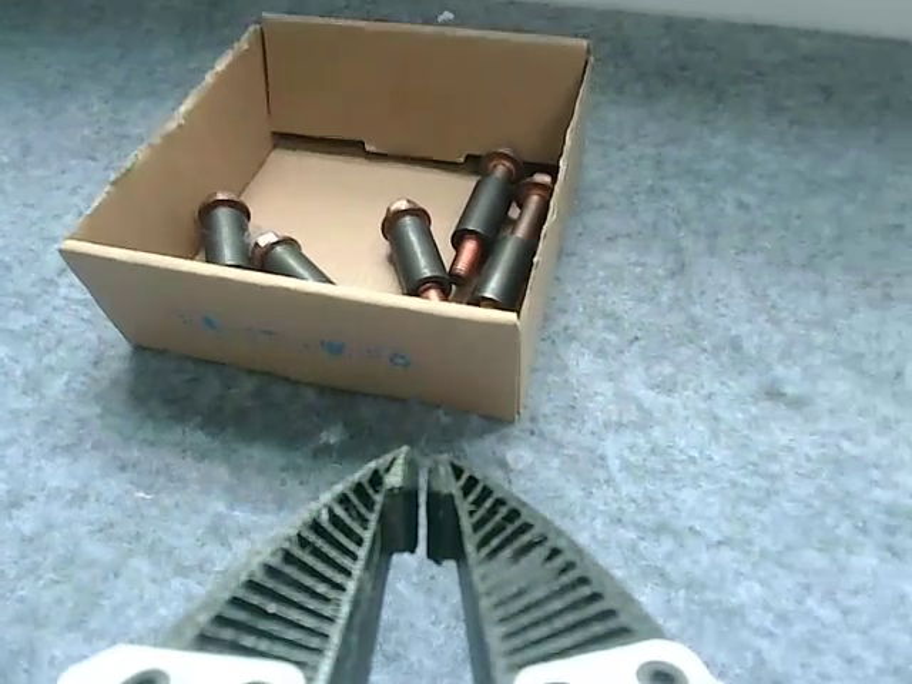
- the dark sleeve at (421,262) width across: 0.7 inches
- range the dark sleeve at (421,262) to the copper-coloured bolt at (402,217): 1.1 inches
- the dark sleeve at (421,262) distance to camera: 9.5 inches
